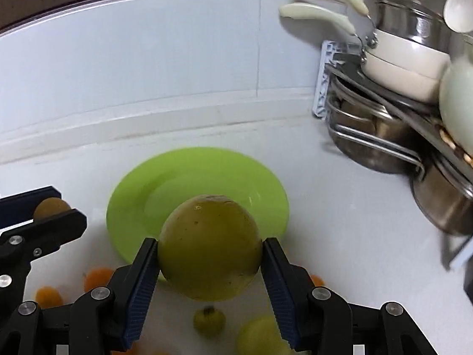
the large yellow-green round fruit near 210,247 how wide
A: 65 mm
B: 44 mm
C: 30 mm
B
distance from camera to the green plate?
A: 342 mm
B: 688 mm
A
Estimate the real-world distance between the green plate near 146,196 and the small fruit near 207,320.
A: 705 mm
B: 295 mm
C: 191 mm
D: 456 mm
C
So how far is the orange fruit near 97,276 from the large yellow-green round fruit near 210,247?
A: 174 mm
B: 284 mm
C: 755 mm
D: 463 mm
A
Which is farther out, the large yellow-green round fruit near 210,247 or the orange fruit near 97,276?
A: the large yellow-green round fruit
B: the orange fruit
B
